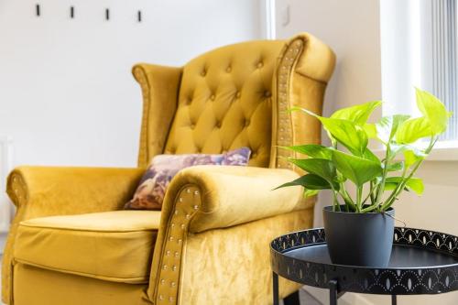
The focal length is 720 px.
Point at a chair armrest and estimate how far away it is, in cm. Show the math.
Position in the image: (213, 212)
Edges: (153, 254), (288, 169)
Span in pixels = sqrt((288 - 153)**2 + (254 - 169)**2) = 160 px
Actual span ~ 41.9 cm
Depth = focal length * actual span / span in pixels = 720 * 41.9 / 160 = 188.6 cm
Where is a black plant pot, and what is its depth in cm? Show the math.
Position in the image: (359, 237)
Edges: (324, 229), (392, 245)
Span in pixels = sqrt((392 - 324)**2 + (245 - 229)**2) = 70 px
Actual span ~ 14.7 cm
Depth = focal length * actual span / span in pixels = 720 * 14.7 / 70 = 151.2 cm
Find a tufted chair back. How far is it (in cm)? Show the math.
Position in the image: (235, 101)
Edges: (142, 123), (329, 77)
Span in pixels = sqrt((329 - 142)**2 + (123 - 77)**2) = 193 px
Actual span ~ 72.7 cm
Depth = focal length * actual span / span in pixels = 720 * 72.7 / 193 = 271.2 cm
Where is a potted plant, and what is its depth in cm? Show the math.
Position in the image: (366, 175)
Edges: (330, 255), (416, 89)
Span in pixels = sqrt((416 - 330)**2 + (255 - 89)**2) = 187 px
Actual span ~ 39.7 cm
Depth = focal length * actual span / span in pixels = 720 * 39.7 / 187 = 152.9 cm
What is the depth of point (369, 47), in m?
2.359
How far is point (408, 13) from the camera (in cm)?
230.2
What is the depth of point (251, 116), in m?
2.636
